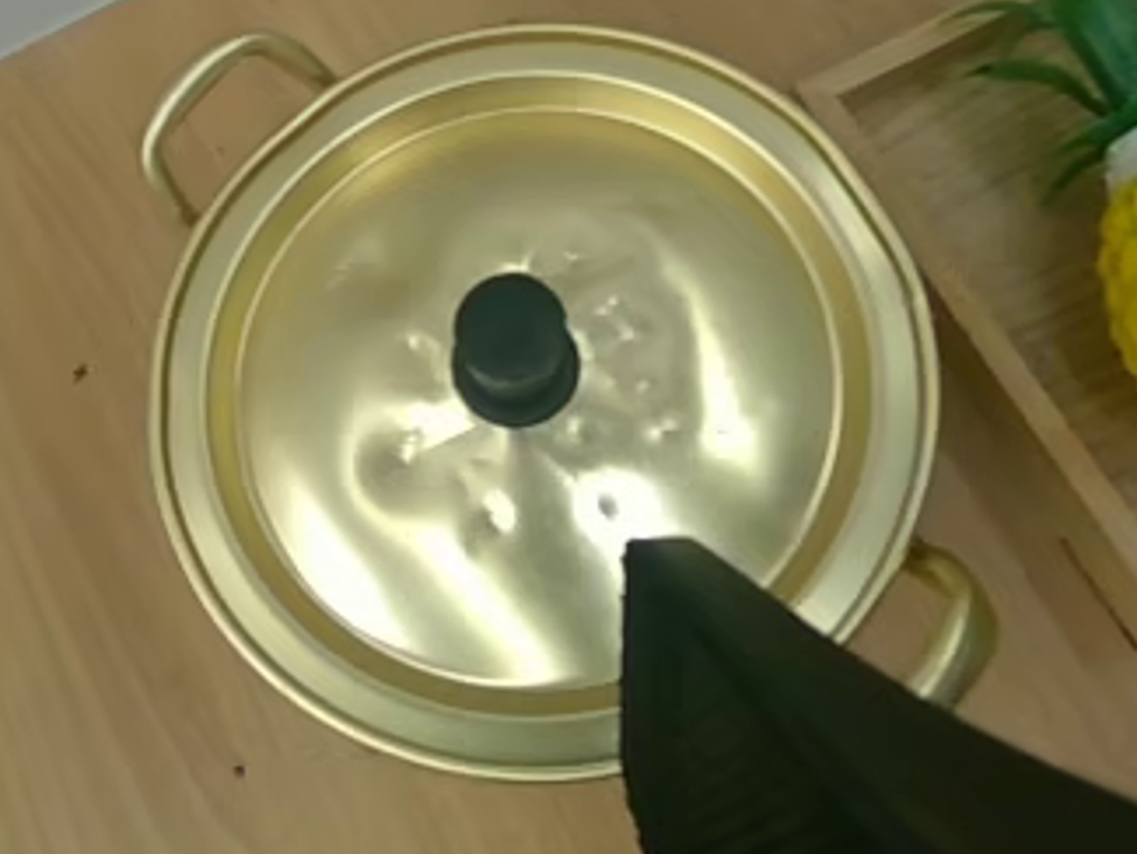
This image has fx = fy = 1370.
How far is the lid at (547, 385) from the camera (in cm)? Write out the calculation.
Physical size ≈ 16.8 cm
Edges: (193, 587), (872, 202)
Size in pixels = √((872 - 193)² + (587 - 202)²) = 781 px
Distance from the camera = focal length · physical size / size in pixels = 1370 · 16.8 / 781 = 29.5 cm
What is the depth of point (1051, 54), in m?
0.37
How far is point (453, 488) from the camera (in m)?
0.29
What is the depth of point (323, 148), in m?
0.32
